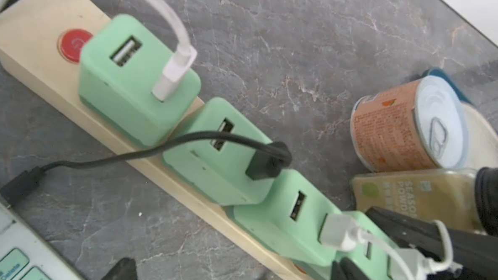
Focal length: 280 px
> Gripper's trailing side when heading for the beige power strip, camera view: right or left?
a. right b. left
a
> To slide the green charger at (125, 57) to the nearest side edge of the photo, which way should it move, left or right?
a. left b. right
a
